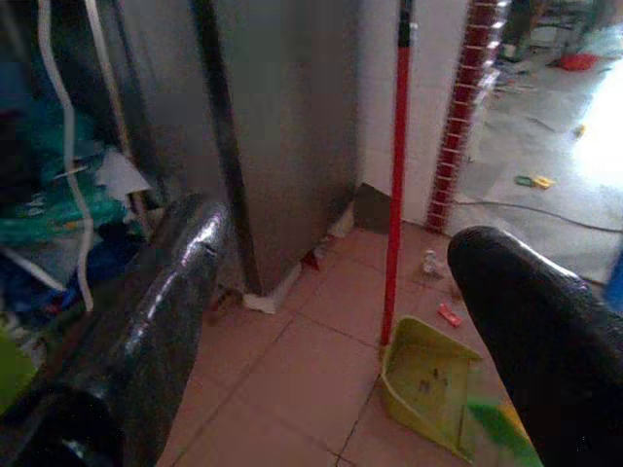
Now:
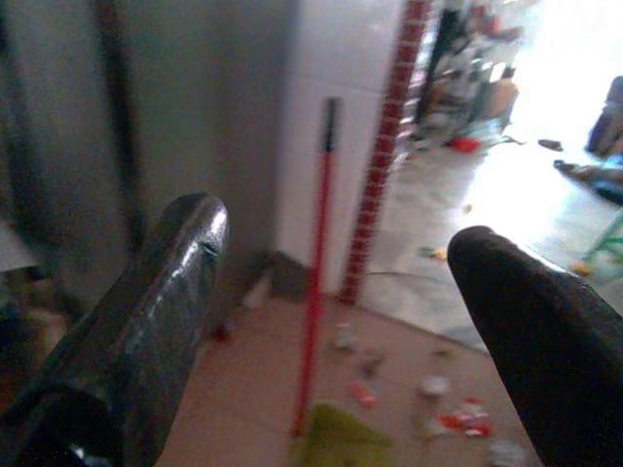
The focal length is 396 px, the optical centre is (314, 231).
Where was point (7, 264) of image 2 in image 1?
[128, 187]
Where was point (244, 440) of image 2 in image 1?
[335, 349]
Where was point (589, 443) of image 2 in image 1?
on the gripper
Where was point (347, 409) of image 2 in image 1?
[433, 327]
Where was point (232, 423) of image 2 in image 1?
[323, 335]
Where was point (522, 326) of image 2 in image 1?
on the gripper
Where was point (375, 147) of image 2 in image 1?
[459, 62]
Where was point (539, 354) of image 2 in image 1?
on the gripper
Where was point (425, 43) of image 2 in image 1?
out of view
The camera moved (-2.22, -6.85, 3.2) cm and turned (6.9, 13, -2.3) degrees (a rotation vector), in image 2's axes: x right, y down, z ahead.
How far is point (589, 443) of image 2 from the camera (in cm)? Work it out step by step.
Match in image 1: it moves with the camera, so can't triangulate
Depth ≈ 6.0 cm
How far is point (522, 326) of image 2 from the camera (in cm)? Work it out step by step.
Match in image 1: it moves with the camera, so can't triangulate
Depth ≈ 7.5 cm
